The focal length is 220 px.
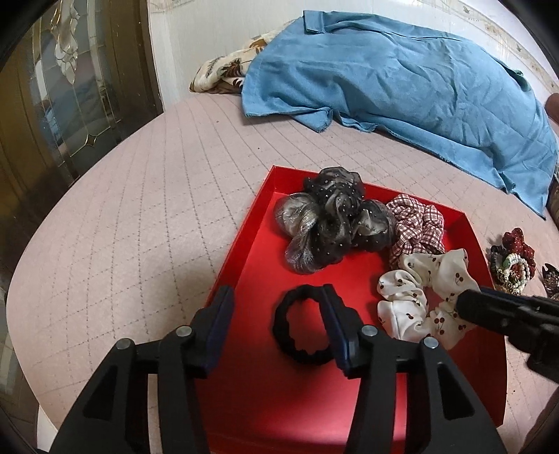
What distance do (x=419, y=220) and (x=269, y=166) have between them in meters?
0.20

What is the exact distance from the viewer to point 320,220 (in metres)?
0.15

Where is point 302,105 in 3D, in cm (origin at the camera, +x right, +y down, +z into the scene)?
(5.5, -28.5, 41.3)

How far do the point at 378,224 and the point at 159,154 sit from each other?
1.181 feet

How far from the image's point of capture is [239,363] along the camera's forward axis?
4.75 inches

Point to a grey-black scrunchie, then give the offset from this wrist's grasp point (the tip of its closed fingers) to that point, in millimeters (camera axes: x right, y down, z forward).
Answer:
(328,217), offset (36, -47, 16)

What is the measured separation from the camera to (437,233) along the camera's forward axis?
0.536 ft

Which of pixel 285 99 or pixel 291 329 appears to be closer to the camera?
pixel 291 329

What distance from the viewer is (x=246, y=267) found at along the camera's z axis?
0.559 ft

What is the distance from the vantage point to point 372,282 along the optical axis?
16.2 cm

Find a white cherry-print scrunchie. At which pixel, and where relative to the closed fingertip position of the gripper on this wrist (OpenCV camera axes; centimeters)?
(419, 297), offset (10.1, 1.0, -0.8)

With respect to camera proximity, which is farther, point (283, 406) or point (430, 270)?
point (430, 270)

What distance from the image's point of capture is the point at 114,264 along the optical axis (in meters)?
0.17

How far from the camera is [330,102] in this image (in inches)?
15.49

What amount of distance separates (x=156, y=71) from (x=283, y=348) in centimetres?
112.1

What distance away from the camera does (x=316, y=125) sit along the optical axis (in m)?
0.36

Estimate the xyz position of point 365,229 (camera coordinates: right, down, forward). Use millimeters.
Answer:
(64, -4, 147)

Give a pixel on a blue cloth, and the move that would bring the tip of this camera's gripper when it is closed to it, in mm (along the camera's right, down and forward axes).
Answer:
(401, 77), offset (272, -379, 184)

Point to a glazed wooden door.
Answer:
[70,97]

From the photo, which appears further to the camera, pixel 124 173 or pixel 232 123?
pixel 232 123

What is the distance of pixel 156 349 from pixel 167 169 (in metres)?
0.29

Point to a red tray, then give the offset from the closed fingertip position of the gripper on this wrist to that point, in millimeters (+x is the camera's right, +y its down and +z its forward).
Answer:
[244, 240], offset (-25, -30, 33)

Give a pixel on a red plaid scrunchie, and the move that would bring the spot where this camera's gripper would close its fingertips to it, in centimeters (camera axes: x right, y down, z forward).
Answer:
(415,223), offset (12.5, -4.5, 3.5)
